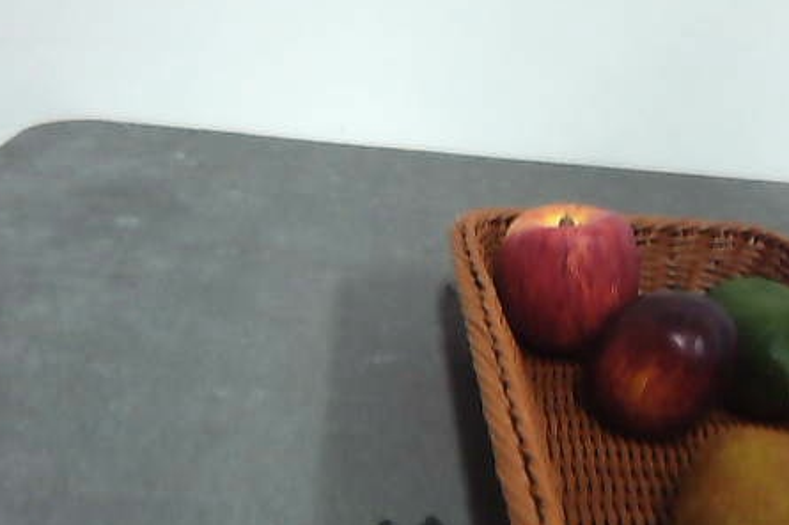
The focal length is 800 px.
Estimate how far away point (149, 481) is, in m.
0.316
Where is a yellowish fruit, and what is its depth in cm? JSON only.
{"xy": [768, 518], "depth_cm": 25.3}
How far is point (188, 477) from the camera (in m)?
0.321
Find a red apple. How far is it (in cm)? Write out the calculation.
Location: (566, 270)
Edges: (566, 213), (566, 353)
Span in pixels = 353 - 213 = 140 px
Real span ~ 6.8 cm
Depth = focal length * real span / span in pixels = 800 * 6.8 / 140 = 38.9 cm
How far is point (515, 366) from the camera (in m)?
0.302
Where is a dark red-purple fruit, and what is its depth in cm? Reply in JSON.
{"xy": [662, 359], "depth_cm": 32.8}
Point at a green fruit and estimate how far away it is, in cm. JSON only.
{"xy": [773, 341], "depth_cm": 35.1}
